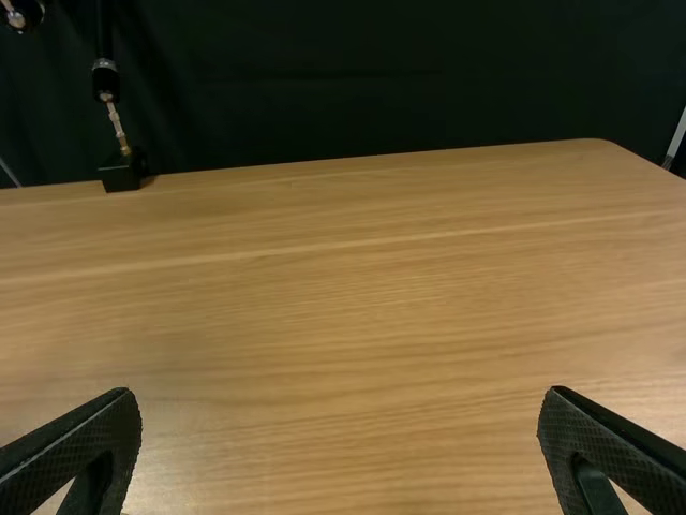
* **depth margin the surface at (189,170) over the surface at (328,323) (mm):** 391
* **farther target (the surface at (78,490), the surface at (321,98)):** surface at (321,98)
* **the surface at (247,332) z-depth (mm):** 327
* **the surface at (637,330) z distance from camera (mm):** 307
* **measured distance the surface at (321,98) to the surface at (78,490) (mm):** 660
